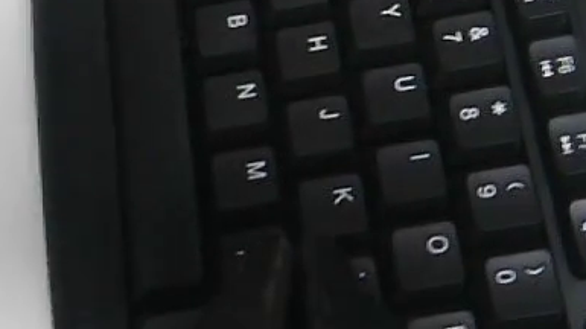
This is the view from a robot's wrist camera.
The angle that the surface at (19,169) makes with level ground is 0°.
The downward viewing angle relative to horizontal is 78°.
